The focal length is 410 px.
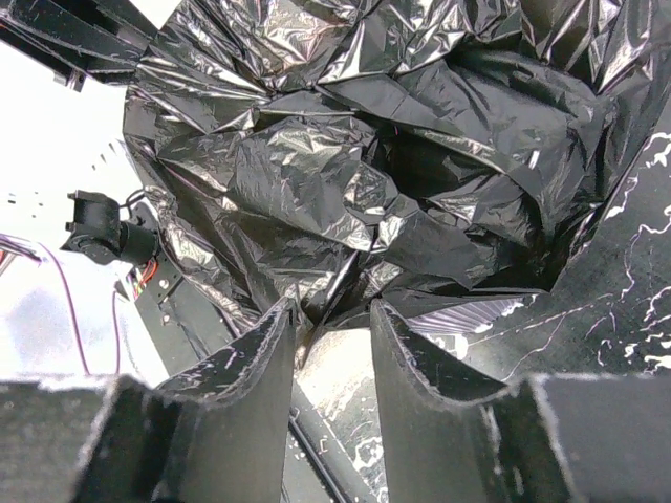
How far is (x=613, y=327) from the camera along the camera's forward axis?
36.1 cm

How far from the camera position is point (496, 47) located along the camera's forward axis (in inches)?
7.08

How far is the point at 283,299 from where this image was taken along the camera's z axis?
14.2cm

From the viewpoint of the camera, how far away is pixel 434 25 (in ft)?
0.584

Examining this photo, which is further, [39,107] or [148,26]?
[39,107]

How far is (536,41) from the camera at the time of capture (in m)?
0.169

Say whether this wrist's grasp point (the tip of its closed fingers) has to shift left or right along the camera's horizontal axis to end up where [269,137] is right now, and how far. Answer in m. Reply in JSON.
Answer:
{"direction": "left", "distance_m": 0.029}

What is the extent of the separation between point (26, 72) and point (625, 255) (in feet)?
2.949

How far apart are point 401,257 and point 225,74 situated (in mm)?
174

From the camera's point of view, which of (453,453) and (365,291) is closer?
(453,453)

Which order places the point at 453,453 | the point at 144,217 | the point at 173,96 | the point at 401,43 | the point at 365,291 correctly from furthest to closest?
the point at 144,217, the point at 173,96, the point at 401,43, the point at 365,291, the point at 453,453

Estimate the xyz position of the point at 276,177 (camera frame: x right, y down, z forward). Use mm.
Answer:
(-26, -32, 170)

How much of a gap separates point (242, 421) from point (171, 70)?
24.8cm

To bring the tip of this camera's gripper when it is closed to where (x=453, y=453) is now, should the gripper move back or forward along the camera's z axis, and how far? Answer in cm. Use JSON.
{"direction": "back", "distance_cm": 9.5}

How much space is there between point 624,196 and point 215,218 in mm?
378

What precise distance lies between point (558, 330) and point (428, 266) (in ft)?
0.987

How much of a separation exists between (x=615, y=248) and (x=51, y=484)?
443 millimetres

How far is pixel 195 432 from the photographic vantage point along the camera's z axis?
0.048 m

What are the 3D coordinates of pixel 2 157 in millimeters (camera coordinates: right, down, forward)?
(-618, -180, 745)

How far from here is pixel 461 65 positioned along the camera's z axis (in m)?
0.184

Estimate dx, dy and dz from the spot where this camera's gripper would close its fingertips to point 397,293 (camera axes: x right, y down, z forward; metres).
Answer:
(0.023, -0.005, 0.002)

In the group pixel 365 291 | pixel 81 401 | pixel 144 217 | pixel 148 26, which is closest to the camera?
pixel 81 401

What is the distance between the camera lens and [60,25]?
0.811 ft

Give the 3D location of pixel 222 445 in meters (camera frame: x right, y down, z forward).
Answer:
(-0.015, 0.025, 0.053)

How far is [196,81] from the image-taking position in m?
0.246

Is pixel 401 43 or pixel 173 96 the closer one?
pixel 401 43

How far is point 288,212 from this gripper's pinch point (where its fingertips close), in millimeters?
42
